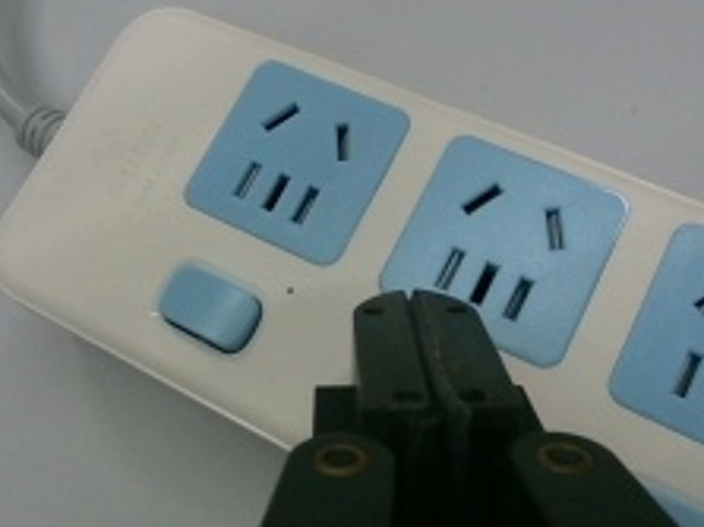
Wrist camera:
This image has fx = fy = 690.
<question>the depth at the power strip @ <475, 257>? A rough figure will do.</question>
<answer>120 millimetres</answer>
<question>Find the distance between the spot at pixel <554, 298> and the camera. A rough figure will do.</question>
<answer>115 millimetres</answer>
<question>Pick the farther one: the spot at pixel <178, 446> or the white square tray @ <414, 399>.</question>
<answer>not visible</answer>
